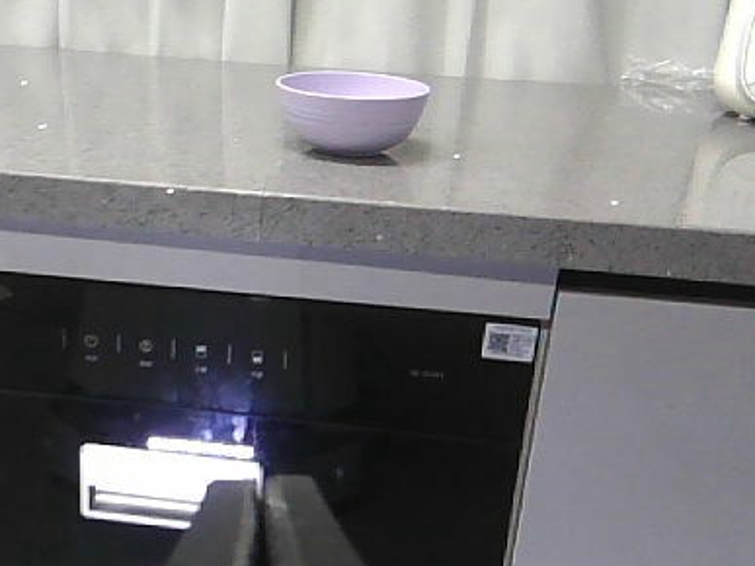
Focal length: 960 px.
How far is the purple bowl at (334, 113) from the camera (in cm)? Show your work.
Physical span ≈ 11.6 cm
Edges: (283, 113), (420, 113)
Apparent span = 420 − 283 = 137 px
Distance from the camera = focal length × physical span ÷ apparent span = 960 × 11.6 ÷ 137 = 81.3 cm
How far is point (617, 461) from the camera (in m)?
0.78
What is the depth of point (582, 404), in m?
0.77
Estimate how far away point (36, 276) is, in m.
0.80
